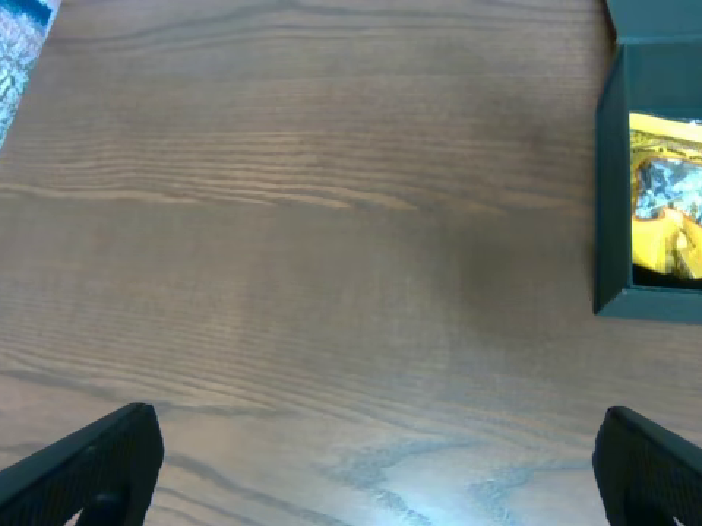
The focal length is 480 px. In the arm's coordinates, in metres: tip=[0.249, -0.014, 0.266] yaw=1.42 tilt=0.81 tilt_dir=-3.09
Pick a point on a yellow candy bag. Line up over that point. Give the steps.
Yellow candy bag: at (696, 161)
Spot straight below the gripper: (449, 429)
Error right in the picture ≈ 0.180 m
Error up in the picture ≈ 0.174 m
Picture right, in the arm's axes = (cos(yaw), sin(yaw)) = (cos(1.42), sin(1.42)) = (0.150, 0.989)
Picture up, in the arm's axes = (-sin(yaw), cos(yaw)) = (-0.989, 0.150)
Move = error right * picture right + error up * picture up = 0.180 * (0.150, 0.989) + 0.174 * (-0.989, 0.150) = (-0.145, 0.204) m
Goal = tip + move = (0.249, -0.014) + (-0.145, 0.204) = (0.104, 0.190) m
Length of the move = sqrt((-0.145)^2 + 0.204^2) = 0.250 m
Lined up before moving (within 0.02 m)? 0.250 >= 0.02, so no
